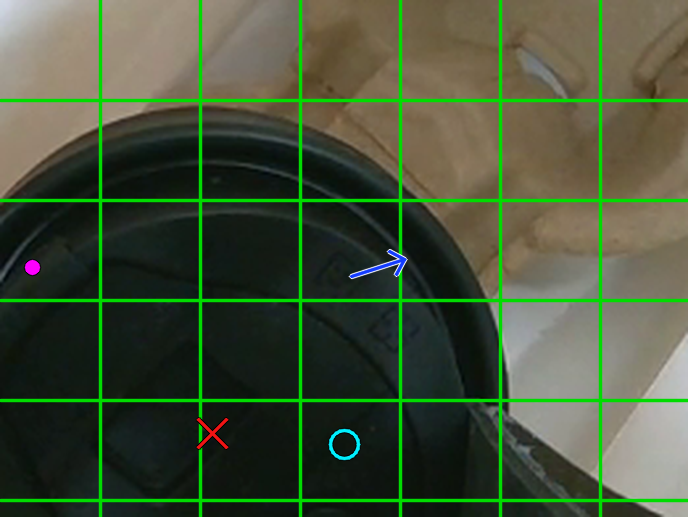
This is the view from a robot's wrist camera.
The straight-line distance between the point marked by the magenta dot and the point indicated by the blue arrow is 5.2cm.
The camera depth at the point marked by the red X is 14.0cm.
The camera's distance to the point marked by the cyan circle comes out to 14.3cm.
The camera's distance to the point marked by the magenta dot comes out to 13.3cm.
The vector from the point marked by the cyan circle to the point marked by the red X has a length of 1.8cm.
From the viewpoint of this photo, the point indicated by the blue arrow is 15.0cm away.
